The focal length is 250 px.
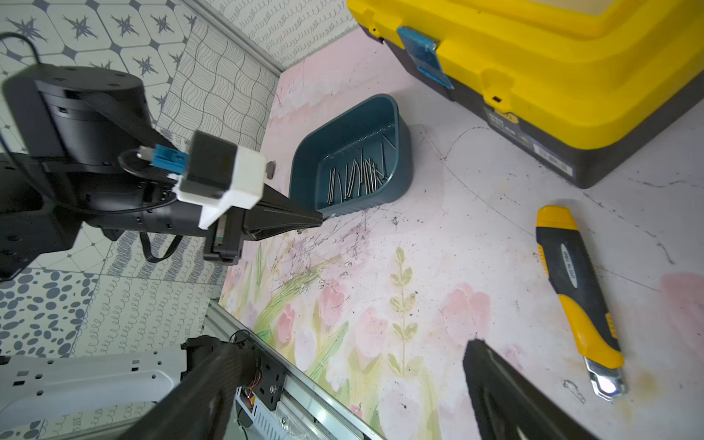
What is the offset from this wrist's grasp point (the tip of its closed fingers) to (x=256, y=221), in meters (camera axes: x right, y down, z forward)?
(-0.086, -0.045, 0.133)

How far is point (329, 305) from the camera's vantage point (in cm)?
43.4

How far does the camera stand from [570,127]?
0.482ft

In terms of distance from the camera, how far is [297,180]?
49.9cm

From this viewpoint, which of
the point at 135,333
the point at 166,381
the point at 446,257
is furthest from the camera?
the point at 135,333

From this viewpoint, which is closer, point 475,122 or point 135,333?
point 475,122

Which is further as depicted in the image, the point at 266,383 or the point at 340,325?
the point at 266,383

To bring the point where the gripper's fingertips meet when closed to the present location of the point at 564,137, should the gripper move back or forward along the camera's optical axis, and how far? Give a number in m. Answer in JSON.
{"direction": "forward", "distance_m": 0.062}

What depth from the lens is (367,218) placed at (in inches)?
16.83

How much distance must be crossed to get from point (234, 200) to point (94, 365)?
0.383 metres

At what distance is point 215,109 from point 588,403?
90.1 centimetres

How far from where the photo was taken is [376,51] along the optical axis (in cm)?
52.5

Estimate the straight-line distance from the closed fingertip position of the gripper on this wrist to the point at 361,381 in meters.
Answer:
0.318

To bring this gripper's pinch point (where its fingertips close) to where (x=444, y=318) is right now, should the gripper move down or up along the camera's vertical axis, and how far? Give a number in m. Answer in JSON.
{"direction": "down", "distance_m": 0.069}

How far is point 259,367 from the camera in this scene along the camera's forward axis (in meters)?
0.495

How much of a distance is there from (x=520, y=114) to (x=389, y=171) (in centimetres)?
24.2

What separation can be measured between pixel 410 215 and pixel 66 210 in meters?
0.365

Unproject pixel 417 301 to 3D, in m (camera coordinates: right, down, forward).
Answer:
(0.093, 0.110, 0.335)

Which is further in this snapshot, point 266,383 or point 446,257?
point 266,383

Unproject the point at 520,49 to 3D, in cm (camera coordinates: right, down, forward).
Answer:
(10.5, -9.5, 15.1)

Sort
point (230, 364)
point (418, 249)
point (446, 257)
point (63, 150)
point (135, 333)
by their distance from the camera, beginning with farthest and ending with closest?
point (135, 333)
point (418, 249)
point (446, 257)
point (63, 150)
point (230, 364)

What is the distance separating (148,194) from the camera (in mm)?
220

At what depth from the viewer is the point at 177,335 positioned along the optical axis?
0.685m

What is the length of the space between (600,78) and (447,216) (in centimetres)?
21.8

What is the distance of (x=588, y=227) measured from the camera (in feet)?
0.789

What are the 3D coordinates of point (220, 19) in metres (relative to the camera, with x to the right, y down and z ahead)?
(-0.367, -0.519, 0.700)

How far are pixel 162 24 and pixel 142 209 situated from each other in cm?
67.0
